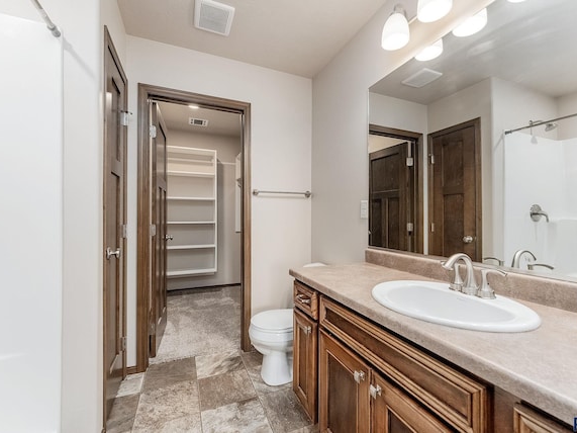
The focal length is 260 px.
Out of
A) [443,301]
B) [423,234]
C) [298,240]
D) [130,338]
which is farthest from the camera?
[298,240]

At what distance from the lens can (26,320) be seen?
1.12m

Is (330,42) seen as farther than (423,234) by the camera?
Yes

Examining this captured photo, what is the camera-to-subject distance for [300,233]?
2504mm

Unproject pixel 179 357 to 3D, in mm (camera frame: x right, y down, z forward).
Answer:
(-866, 1124, 2134)

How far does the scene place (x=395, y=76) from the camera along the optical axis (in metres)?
1.58

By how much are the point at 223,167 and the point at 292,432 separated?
3.50 m

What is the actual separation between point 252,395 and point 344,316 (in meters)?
1.03

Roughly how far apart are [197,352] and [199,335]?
321 mm

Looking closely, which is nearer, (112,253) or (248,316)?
(112,253)

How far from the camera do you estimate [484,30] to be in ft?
3.70

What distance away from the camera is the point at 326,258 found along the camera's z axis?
228cm

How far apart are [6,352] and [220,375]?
3.87 ft

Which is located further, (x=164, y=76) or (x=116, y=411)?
(x=164, y=76)

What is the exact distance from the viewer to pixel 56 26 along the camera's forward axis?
1.14m

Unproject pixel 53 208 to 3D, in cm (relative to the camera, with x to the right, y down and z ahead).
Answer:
(-100, -3, 115)

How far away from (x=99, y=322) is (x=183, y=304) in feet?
7.46

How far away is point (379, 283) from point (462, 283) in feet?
1.08

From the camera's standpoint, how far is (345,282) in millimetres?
1258

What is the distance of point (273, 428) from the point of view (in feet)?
4.62

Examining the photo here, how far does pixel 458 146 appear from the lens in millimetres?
1271

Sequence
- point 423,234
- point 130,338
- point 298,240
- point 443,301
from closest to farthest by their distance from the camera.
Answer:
point 443,301
point 423,234
point 130,338
point 298,240

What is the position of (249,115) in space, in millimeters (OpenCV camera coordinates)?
(-333, -863, 2279)
